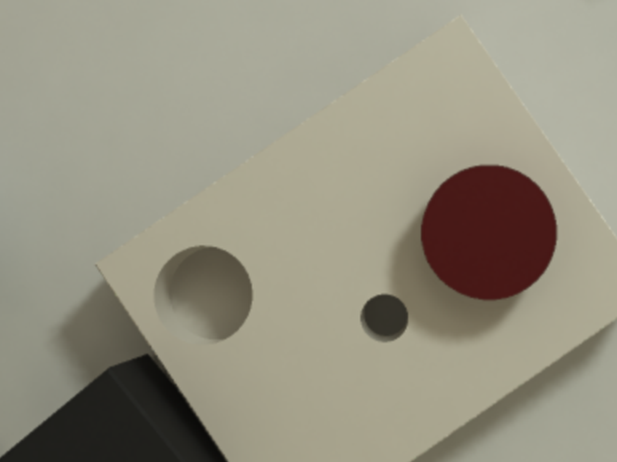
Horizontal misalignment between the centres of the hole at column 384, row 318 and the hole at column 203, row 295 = 5.9 cm
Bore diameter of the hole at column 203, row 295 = 3.2 cm
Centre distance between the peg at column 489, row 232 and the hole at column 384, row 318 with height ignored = 4.3 cm
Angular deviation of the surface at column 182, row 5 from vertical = 90°
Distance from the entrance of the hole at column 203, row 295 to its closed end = 2.3 cm
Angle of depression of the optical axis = 84°
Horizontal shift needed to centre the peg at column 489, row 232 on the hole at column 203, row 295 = 9.4 cm
